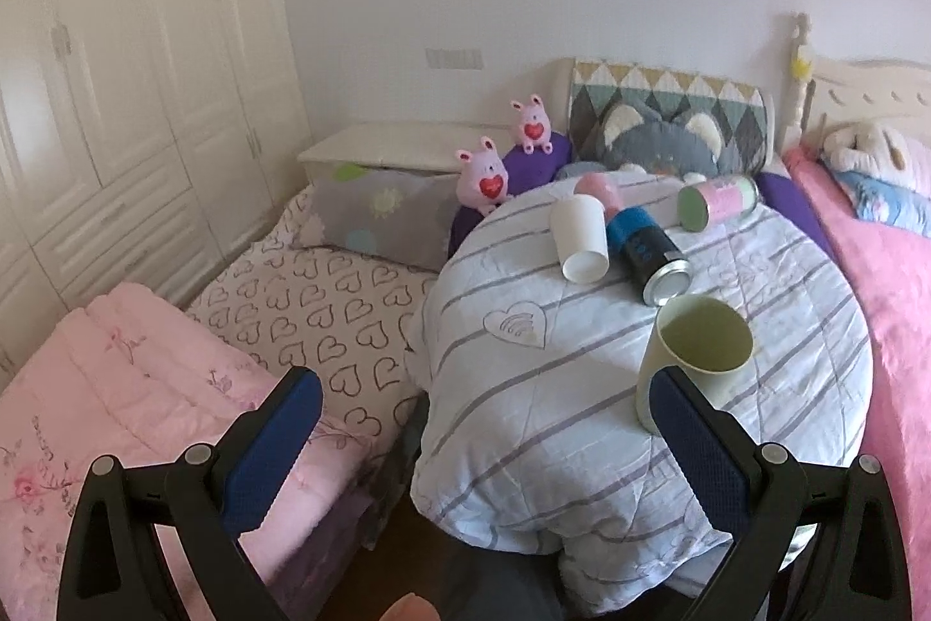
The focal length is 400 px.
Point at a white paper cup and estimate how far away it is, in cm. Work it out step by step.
Pixel: (575, 219)
Endpoints: (574, 195), (583, 284)
Size in the image = sqrt((583 - 574)**2 + (284 - 195)**2) = 89 px
Physical size ~ 10.3 cm
Distance = focal length * physical size / size in the image = 400 * 10.3 / 89 = 46.3 cm
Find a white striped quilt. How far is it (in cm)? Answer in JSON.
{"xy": [536, 452], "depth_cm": 28.8}
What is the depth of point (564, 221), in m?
0.44
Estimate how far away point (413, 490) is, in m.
0.38
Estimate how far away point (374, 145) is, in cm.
153.9
